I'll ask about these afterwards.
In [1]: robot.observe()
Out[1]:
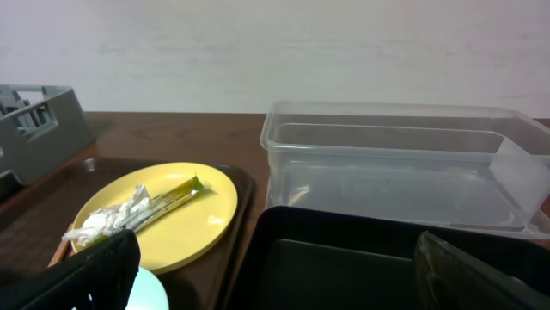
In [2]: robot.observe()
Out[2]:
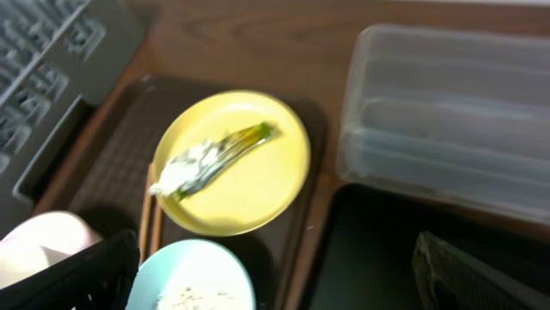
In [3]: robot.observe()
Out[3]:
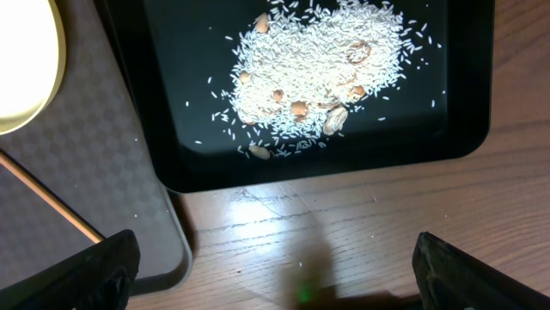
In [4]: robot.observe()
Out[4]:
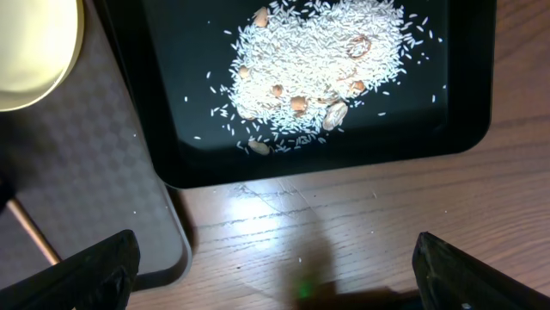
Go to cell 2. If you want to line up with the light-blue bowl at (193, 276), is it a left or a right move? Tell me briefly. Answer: The answer is left.
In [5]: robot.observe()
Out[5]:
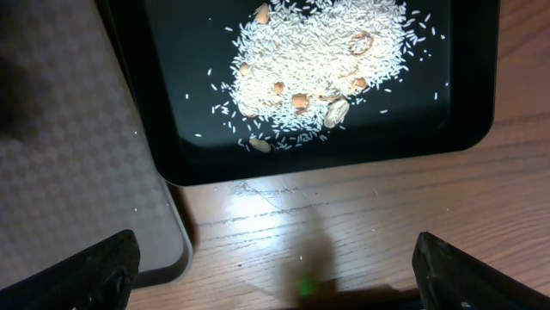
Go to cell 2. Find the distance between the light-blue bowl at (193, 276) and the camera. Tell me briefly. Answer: It's roughly 282 mm from the lens.
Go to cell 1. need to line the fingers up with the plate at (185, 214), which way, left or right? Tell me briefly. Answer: That's left.
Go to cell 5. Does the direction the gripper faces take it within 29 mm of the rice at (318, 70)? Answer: no
